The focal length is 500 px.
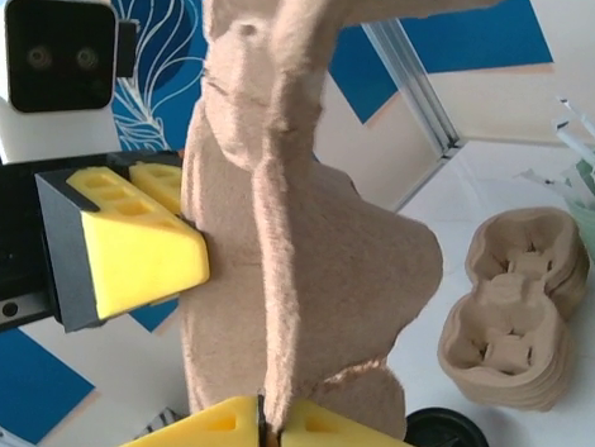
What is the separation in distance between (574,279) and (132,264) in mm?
483

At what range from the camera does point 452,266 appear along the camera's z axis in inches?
27.95

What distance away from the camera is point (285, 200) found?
77mm

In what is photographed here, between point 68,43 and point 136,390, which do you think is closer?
point 68,43

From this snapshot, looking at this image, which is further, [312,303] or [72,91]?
[72,91]

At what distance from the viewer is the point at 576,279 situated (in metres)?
0.507

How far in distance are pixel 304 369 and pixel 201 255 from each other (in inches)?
2.80

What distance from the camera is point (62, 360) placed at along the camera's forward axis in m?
0.744

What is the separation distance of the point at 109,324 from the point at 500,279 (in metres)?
0.574

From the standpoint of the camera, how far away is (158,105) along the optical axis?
29.24 inches

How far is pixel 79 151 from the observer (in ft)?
0.673

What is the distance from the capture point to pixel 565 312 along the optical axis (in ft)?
1.698

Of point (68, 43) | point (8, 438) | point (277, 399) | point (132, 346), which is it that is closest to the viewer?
point (277, 399)

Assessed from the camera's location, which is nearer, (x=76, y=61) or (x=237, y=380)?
(x=237, y=380)

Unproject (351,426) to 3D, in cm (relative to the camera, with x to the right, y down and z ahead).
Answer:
(0.8, 3.2, 7.7)

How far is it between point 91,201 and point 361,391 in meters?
0.103

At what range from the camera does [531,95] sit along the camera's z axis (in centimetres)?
77.5

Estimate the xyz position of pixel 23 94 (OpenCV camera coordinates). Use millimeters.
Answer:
(-101, -48, 177)

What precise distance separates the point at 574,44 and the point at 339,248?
27.89 inches

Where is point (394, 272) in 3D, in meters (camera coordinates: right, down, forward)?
(0.018, 0.009, 0.094)

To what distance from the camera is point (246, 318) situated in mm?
159

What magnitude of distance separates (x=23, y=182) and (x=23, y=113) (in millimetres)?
27

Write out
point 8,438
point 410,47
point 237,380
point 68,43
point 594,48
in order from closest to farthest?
point 237,380 → point 68,43 → point 8,438 → point 594,48 → point 410,47
